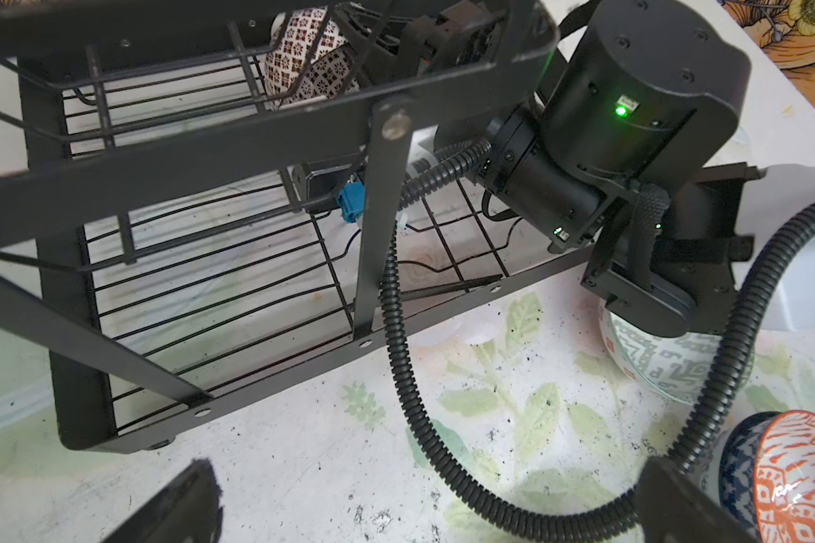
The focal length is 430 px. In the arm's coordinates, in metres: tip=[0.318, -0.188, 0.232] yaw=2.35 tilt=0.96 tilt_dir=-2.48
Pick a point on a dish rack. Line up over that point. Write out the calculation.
Dish rack: at (207, 297)
Where the gripper would land: (372, 487)
Error right in the picture ~ -0.127 m
Error up in the picture ~ 0.116 m
Picture right, in the arm's axes = (cos(yaw), sin(yaw)) = (cos(2.35), sin(2.35)) = (-0.703, 0.711)
Picture up, in the arm's axes = (-sin(yaw), cos(yaw)) = (-0.711, -0.703)
Move = error right * picture right + error up * picture up = -0.127 * (-0.703, 0.711) + 0.116 * (-0.711, -0.703) = (0.007, -0.172) m
New position = tip + move = (0.318, -0.188) + (0.007, -0.172) = (0.325, -0.360) m
Length of the move = sqrt(0.007**2 + (-0.172)**2) = 0.172 m
Already lined up (within 0.02 m)? 0.172 >= 0.02, so no
